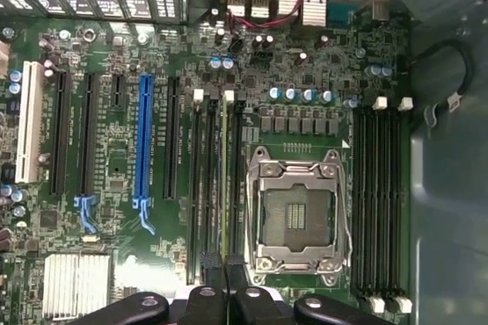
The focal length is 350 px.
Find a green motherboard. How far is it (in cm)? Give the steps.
Pixel: (172, 126)
Edges: (2, 180), (407, 180)
Size in the image = 407 - 2 = 405 px
True size ≈ 30.7 cm
Depth = focal length × true size / size in the image = 350 × 30.7 / 405 = 26.5 cm
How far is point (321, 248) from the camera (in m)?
0.259
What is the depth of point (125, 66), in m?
0.264
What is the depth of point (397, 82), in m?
0.277
